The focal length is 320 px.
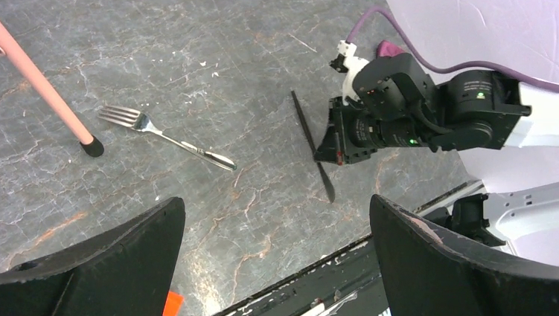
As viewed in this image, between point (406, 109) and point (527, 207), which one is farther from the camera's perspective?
point (527, 207)

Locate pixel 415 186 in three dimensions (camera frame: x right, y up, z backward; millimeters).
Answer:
(288, -61, -677)

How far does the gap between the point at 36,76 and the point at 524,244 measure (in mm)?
980

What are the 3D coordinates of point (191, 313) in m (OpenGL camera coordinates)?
(-0.105, -0.187, -0.381)

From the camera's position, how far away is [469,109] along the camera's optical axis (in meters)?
0.34

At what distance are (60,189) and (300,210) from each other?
320 mm

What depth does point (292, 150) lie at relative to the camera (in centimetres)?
54.1

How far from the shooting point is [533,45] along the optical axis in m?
0.68

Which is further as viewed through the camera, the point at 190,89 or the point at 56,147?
the point at 190,89

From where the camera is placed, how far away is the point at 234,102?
51.4 cm

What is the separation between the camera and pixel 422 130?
382 mm

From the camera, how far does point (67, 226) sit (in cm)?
34.8

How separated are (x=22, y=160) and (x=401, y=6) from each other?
3.016 ft

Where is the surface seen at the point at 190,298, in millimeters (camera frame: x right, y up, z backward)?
(-107, -171, -386)

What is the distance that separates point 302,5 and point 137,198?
20.58 inches

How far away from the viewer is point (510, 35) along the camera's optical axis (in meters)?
0.70

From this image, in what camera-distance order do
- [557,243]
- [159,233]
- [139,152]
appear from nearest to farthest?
[159,233] → [139,152] → [557,243]

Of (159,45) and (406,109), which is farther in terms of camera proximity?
(159,45)

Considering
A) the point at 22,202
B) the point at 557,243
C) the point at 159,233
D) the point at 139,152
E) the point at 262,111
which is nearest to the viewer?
the point at 159,233

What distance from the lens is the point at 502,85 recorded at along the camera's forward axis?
1.125 ft

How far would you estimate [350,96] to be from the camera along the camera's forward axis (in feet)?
1.50

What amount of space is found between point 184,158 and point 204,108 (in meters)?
0.09

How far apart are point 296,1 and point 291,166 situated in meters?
0.37
